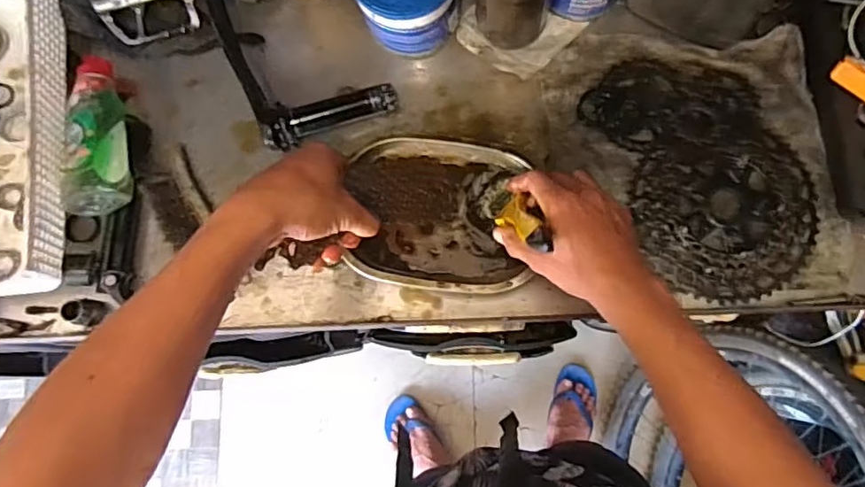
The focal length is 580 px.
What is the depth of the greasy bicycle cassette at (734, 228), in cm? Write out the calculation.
Endpoints: (625, 204), (818, 204)
Physical size ≈ 20.0 cm
Apparent size = 818 − 625 = 193 px
Depth = focal length × physical size ÷ apparent size = 580 × 20.0 ÷ 193 = 60.1 cm
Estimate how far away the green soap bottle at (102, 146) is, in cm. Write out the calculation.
Endpoints: (98, 56), (98, 217)
Physical size ≈ 16.1 cm
Apparent size = 217 − 56 = 161 px
Depth = focal length × physical size ÷ apparent size = 580 × 16.1 ÷ 161 = 58.0 cm
